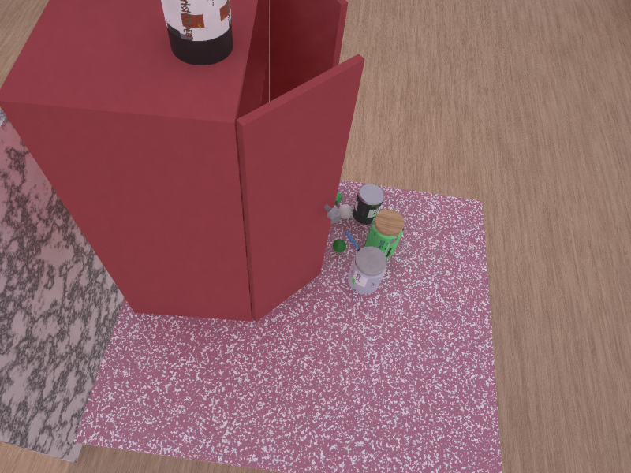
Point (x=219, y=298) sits 43.9 inches from the camera.
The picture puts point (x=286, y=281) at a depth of 46.1 inches.
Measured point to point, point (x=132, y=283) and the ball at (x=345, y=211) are 24.3 inches apart.
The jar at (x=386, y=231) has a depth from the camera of 48.6 inches.
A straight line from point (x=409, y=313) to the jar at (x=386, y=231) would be 9.3 inches long.
